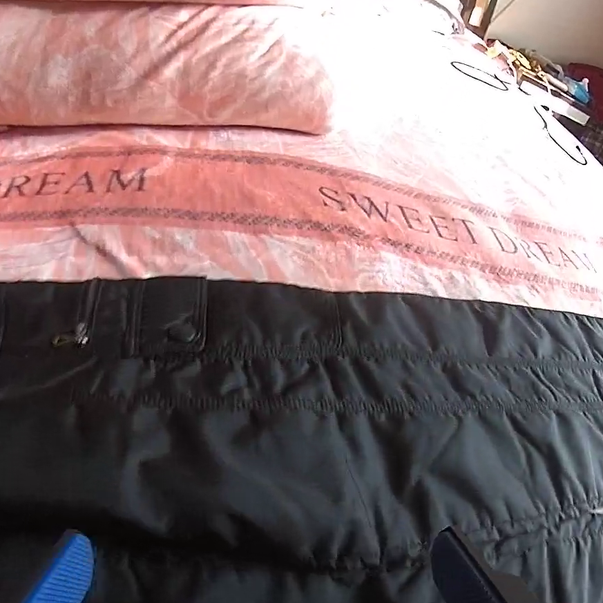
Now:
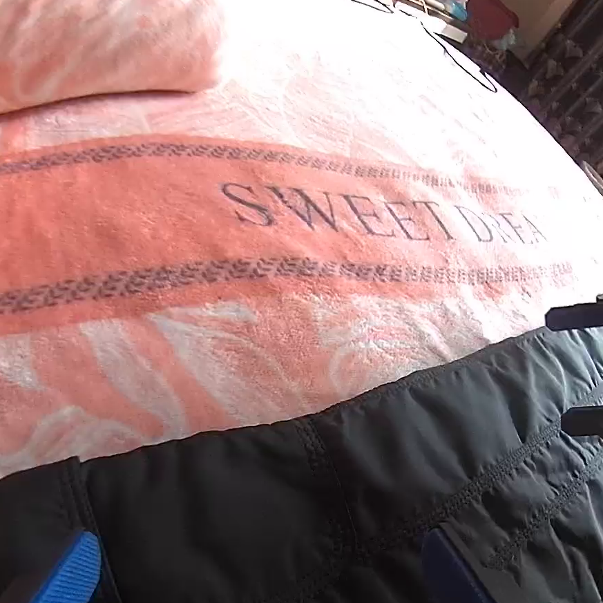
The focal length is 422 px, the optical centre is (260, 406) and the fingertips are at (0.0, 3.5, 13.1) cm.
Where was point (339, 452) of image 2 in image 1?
[343, 305]
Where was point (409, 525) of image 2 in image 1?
[378, 351]
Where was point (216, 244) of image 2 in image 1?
[307, 212]
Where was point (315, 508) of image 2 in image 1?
[321, 324]
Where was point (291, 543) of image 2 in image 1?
[302, 330]
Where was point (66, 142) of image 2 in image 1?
[232, 149]
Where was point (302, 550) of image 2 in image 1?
[308, 336]
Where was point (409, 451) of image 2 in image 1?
[388, 318]
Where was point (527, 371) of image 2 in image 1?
[503, 317]
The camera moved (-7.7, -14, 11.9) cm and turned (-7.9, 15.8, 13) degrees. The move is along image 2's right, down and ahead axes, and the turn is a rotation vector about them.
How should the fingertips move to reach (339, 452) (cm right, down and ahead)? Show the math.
Match in image 1: (343, 305)
Lens distortion: small
With the camera's turn undone = (343, 305) rotated by (7.9, -15.8, -13) degrees = (195, 239)
Shift in y = 239 - 452 = -213 px
Pixels from centre = 239 - 406 = -167 px
Depth = (focal length * move down - pixels from centre * move ahead) / shift = (422 * (-14) - (-167) * 11.9) / (-213) = (-5908 - (-1987.3)) / (-213) = -3920.7 / (-213) = 18.4 cm
Right of the camera = (x - centre x) * depth / focal length = (339 - 260) * 18.4 / 422 = 3.4 cm
Down from the camera = (y - centre y) * depth / focal length = (452 - 406) * 18.4 / 422 = 2.0 cm
From the fingertips = (right, down, depth) - fingertips = (3.4, 2.0, 18.4) - (0.0, 3.5, 13.1) = (3.4, -1.5, 5.3) cm
Would the fingertips close on that exact spot? no
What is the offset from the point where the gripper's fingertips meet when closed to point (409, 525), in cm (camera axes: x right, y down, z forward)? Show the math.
Match in image 1: (378, 351)
Lens distortion: large, but it has little effect on this depth
With the camera's turn undone = (378, 351) rotated by (7.9, -15.8, -13) degrees = (239, 281)
Shift in y = 281 - 525 = -244 px
Pixels from centre = 281 - 406 = -125 px
Depth = (focal length * move down - pixels from centre * move ahead) / shift = (422 * (-14) - (-125) * 11.9) / (-244) = (-5908 - (-1487.5)) / (-244) = -4420.5 / (-244) = 18.1 cm
Right of the camera ~ 6.9 cm
Down from the camera ~ 5.5 cm
From the fingertips = (right, down, depth) - fingertips = (6.9, 5.5, 18.1) - (0.0, 3.5, 13.1) = (6.9, 2.0, 5.0) cm
Would the fingertips close on that exact spot? no
